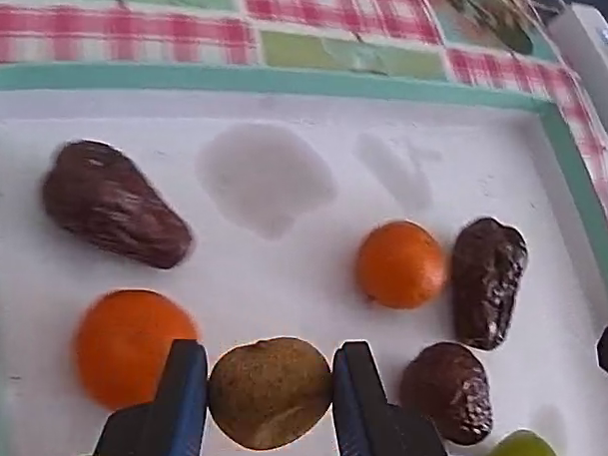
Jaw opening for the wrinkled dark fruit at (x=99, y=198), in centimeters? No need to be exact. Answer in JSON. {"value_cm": 3}
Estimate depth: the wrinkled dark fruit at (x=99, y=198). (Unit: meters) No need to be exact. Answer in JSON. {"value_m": 0.19}
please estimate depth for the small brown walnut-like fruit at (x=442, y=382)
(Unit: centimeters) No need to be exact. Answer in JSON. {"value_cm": 21}
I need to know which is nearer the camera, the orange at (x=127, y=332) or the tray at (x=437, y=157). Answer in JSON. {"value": "orange"}
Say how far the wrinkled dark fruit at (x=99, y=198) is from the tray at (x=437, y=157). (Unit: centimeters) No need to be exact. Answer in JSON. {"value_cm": 18}
